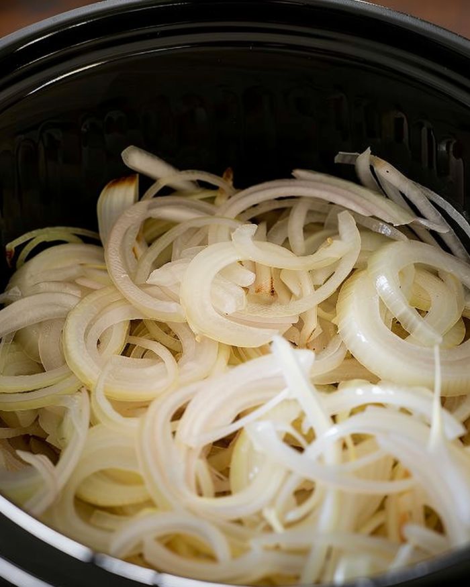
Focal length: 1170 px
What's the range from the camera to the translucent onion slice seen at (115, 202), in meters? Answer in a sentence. The translucent onion slice seen at (115, 202) is at a depth of 0.547 meters.
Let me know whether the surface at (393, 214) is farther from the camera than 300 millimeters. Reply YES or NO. YES
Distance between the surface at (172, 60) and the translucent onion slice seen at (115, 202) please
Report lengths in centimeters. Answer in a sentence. The estimated distance from the translucent onion slice seen at (115, 202) to the surface at (172, 60) is 7.1 centimeters.
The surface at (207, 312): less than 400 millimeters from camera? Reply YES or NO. NO
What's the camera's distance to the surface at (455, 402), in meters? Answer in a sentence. From the lens, the surface at (455, 402) is about 0.476 meters away.
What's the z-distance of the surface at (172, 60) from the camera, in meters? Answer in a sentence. The estimated depth of the surface at (172, 60) from the camera is 0.532 meters.
